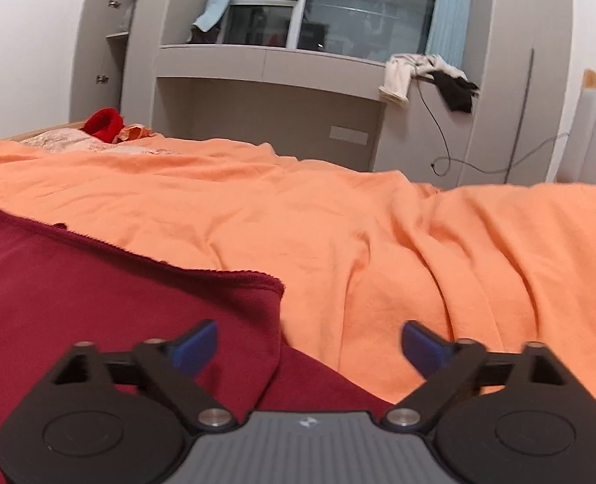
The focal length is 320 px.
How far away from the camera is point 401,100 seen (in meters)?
1.400

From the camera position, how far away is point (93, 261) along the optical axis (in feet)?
0.729

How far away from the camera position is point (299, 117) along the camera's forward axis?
207.9 centimetres

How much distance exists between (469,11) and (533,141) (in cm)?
97.0

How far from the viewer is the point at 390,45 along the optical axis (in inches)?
81.63

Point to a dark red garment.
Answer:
[102, 292]

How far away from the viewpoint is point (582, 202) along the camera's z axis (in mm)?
279

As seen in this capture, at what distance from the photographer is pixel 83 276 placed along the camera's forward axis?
0.207m

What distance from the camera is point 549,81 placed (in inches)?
47.02

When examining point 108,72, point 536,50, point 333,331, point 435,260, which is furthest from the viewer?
point 108,72

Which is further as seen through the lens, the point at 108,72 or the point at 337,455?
the point at 108,72

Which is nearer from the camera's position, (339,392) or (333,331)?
(339,392)

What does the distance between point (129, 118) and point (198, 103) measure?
0.565 metres

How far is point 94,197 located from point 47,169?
19.9 cm

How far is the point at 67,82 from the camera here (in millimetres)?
1456

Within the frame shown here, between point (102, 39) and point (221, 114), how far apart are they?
3.556 ft

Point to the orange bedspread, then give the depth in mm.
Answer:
(436, 249), 274 mm

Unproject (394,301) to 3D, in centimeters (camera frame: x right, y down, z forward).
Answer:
(7.2, 4.5, 23.4)

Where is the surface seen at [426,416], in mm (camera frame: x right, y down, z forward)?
(26, 35, 55)
